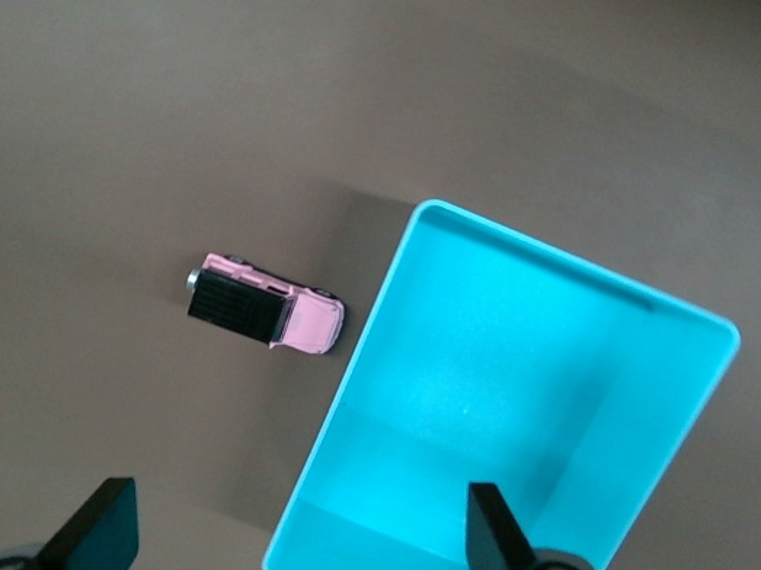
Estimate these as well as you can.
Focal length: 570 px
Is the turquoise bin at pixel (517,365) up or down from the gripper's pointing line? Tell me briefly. Shift down.
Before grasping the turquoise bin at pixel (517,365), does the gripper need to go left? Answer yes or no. no
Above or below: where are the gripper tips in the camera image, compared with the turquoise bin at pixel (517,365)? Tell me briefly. The gripper tips appear below the turquoise bin at pixel (517,365) in the camera image.
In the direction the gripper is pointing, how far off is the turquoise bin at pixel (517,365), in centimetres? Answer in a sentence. Ignoring sideways offset, the turquoise bin at pixel (517,365) is ahead of the fingertips along the gripper's axis by 33cm.
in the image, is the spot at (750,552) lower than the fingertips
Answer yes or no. Yes.
